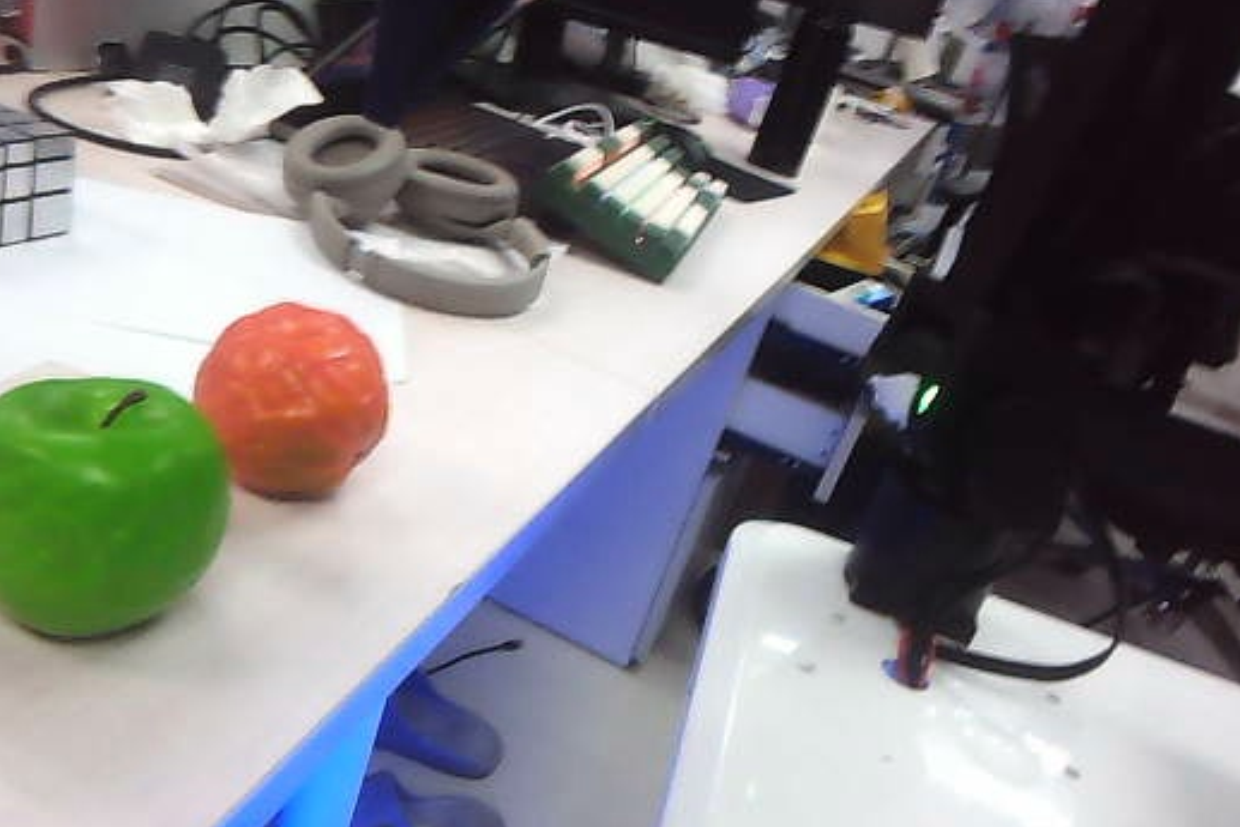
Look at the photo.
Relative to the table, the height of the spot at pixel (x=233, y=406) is 4 cm.
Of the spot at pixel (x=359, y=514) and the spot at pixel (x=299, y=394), the spot at pixel (x=359, y=514) is lower.
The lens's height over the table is 24 cm.
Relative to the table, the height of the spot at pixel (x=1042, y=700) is 0 cm.
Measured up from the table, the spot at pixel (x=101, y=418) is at 7 cm.
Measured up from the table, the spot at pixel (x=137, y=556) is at 4 cm.
